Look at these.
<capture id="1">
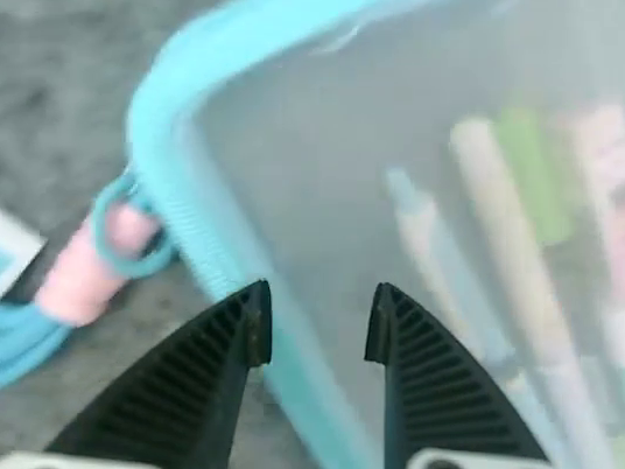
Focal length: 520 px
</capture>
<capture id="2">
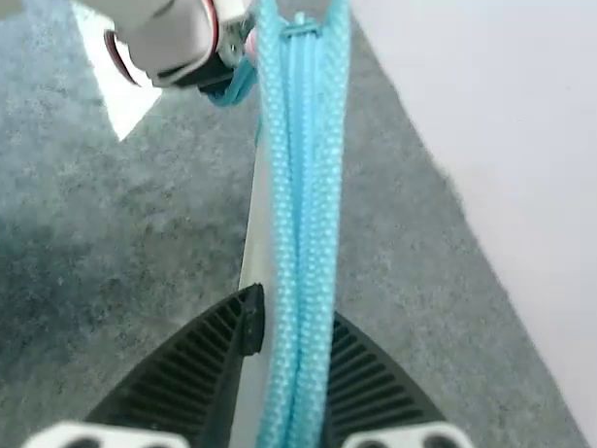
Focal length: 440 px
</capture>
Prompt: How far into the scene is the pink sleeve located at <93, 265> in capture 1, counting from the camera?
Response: It's about 0.127 metres away.

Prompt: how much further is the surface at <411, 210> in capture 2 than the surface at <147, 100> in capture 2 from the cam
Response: 0.113 metres farther.

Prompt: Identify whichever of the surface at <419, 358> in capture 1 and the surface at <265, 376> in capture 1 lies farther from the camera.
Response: Probably the surface at <265, 376> in capture 1.

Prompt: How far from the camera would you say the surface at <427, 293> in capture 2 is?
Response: Maybe 0.487 metres.

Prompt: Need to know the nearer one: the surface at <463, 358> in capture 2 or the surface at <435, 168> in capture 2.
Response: The closer one is the surface at <463, 358> in capture 2.

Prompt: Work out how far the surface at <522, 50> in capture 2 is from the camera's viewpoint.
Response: That's 0.461 metres.

